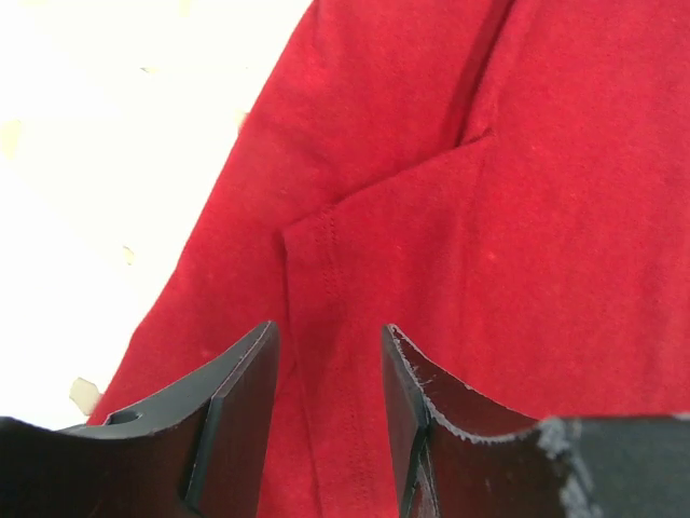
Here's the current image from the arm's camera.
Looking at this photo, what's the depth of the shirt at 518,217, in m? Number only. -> 0.20
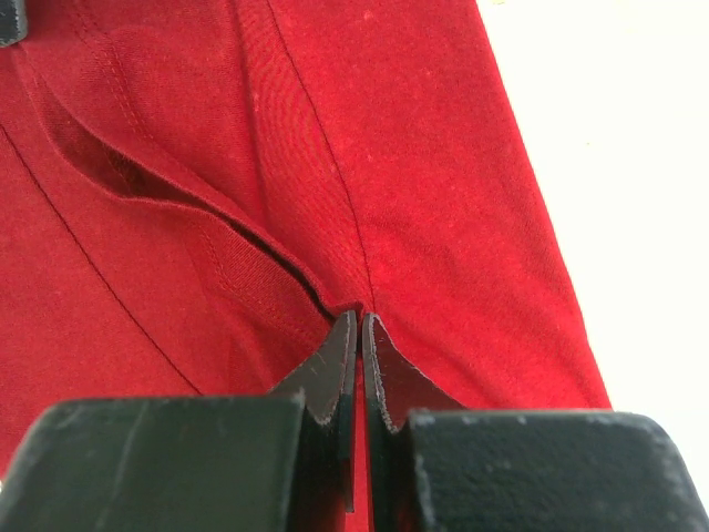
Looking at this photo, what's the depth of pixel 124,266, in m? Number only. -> 0.17
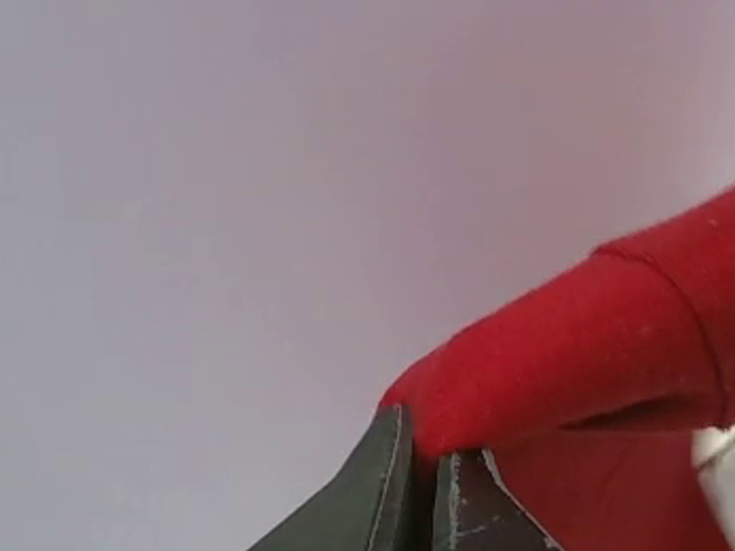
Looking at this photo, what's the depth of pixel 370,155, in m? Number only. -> 0.31
